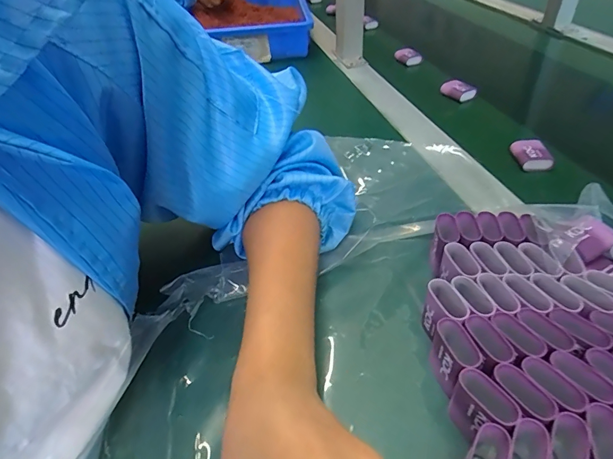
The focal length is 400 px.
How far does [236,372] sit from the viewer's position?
0.218m

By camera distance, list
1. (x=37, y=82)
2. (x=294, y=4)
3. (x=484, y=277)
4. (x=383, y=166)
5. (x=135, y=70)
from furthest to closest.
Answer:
(x=294, y=4) → (x=383, y=166) → (x=484, y=277) → (x=135, y=70) → (x=37, y=82)

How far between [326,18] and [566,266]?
900mm

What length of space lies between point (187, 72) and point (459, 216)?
0.227m

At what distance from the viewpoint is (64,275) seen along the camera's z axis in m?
0.200

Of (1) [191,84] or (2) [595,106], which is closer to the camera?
(1) [191,84]

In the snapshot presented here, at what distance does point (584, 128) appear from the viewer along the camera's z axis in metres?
0.760

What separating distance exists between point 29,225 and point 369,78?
1.956 ft

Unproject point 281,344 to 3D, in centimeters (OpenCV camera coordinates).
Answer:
(-1.5, 6.7, 23.2)

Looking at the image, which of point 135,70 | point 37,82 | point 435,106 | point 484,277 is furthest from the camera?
point 435,106

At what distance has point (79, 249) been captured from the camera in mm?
196

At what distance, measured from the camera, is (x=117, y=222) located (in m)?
0.210

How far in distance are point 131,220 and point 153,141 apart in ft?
0.170

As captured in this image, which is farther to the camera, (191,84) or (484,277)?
(484,277)

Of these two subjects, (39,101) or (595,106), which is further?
(595,106)

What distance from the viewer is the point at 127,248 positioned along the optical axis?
0.717 feet

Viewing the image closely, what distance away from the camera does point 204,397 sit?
265 millimetres

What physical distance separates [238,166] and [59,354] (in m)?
0.149

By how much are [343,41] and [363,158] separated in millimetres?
372

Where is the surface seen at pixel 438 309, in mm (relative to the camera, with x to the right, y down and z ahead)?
(86, 52, 258)

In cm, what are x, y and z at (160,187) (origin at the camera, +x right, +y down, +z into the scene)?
(-9.6, -2.8, 26.4)

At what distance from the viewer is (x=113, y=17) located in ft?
0.622

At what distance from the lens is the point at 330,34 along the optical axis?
2.773 feet
